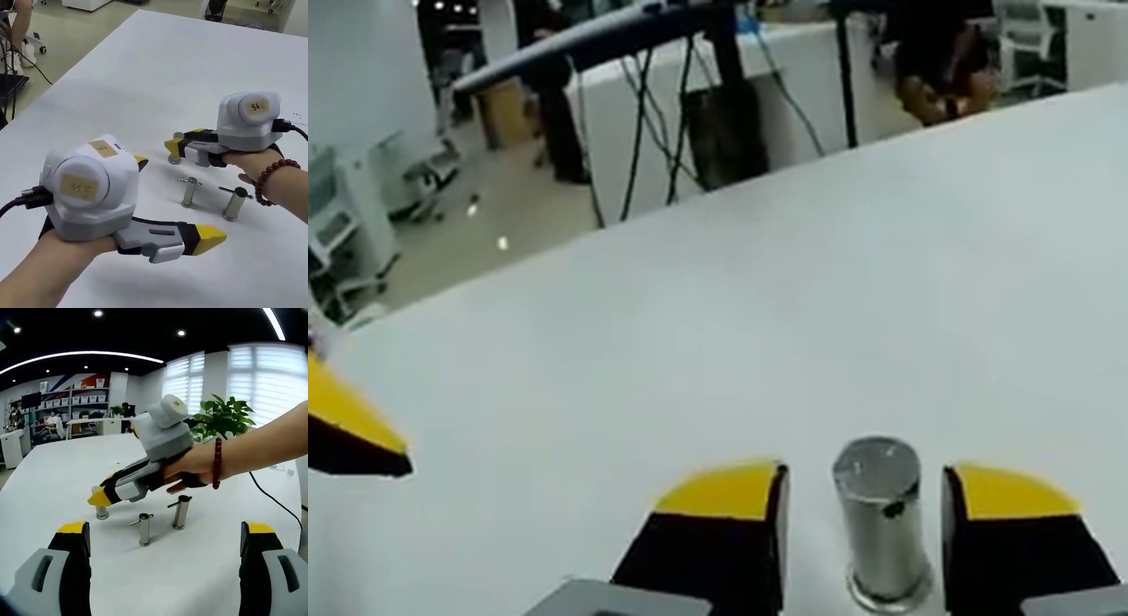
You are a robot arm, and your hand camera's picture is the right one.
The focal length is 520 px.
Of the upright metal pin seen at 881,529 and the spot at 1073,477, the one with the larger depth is the spot at 1073,477.
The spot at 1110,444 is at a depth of 0.148 metres.
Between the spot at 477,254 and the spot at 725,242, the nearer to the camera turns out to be the spot at 725,242.
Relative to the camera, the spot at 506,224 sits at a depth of 2.891 metres.
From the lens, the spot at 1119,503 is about 0.128 metres away.
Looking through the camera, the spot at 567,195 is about 3.094 metres away.
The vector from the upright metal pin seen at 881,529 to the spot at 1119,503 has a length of 0.098 metres.
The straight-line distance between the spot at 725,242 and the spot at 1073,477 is 0.273 metres.
